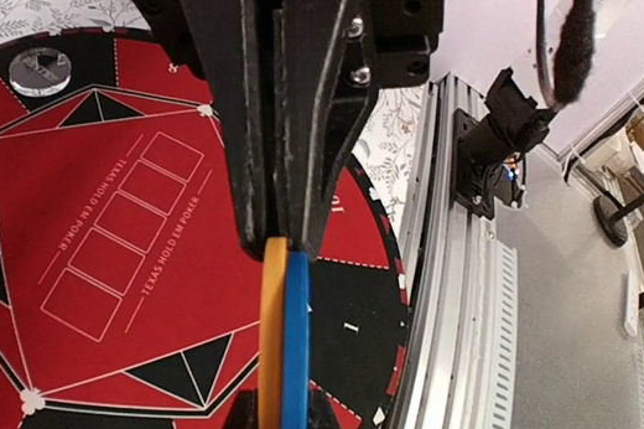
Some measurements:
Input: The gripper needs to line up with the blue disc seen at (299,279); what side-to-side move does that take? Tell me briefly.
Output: Around 0.003 meters to the right.
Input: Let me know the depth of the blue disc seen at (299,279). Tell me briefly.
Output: Roughly 0.080 meters.
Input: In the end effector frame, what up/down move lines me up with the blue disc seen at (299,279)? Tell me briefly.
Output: 0.038 meters up relative to the gripper axis.
